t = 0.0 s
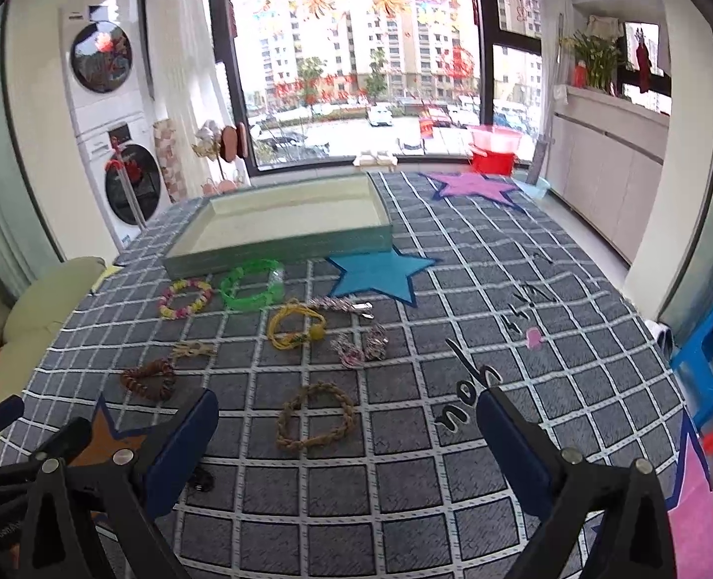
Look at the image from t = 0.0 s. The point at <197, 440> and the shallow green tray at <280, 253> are 280 mm apart.
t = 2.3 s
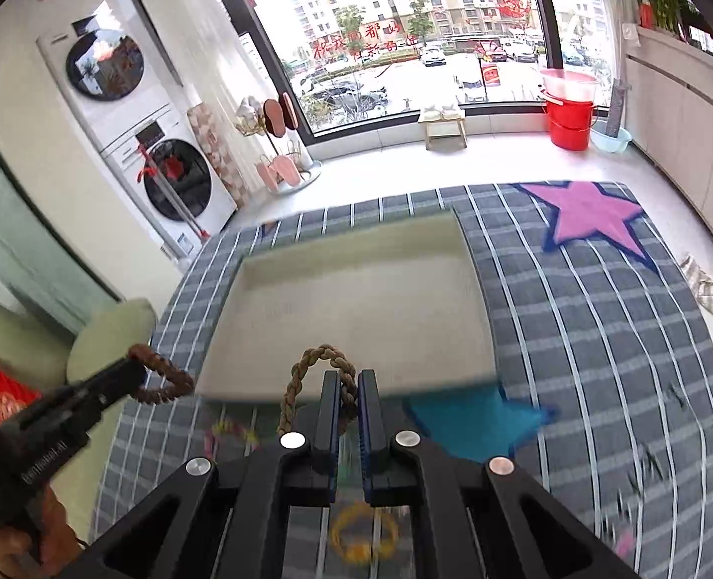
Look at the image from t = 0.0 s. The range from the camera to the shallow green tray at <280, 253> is 342 mm.
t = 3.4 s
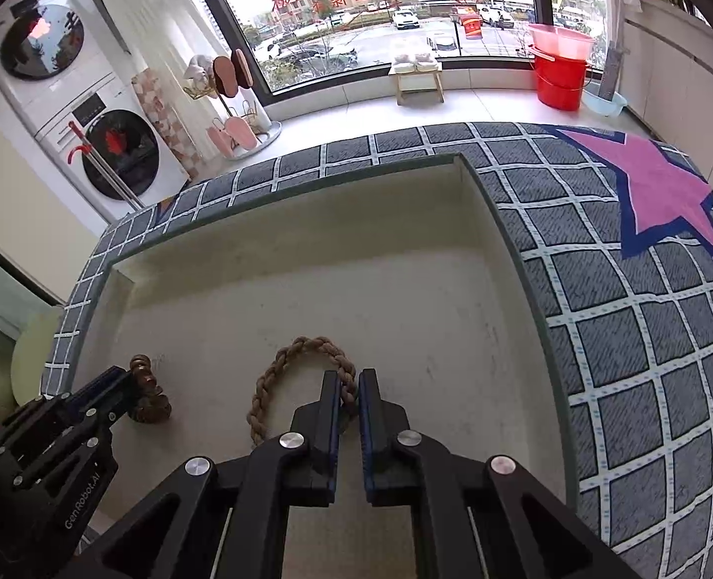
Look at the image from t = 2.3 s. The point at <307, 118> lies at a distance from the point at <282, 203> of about 691 mm.
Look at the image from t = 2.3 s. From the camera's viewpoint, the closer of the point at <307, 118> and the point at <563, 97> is the point at <563, 97>.
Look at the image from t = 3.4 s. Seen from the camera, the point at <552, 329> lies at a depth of 122 mm.
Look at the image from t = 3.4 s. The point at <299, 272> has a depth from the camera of 174 mm.
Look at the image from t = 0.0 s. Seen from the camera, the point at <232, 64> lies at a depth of 1545 mm.
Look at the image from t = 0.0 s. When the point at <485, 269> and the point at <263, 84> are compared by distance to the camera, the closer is the point at <485, 269>.
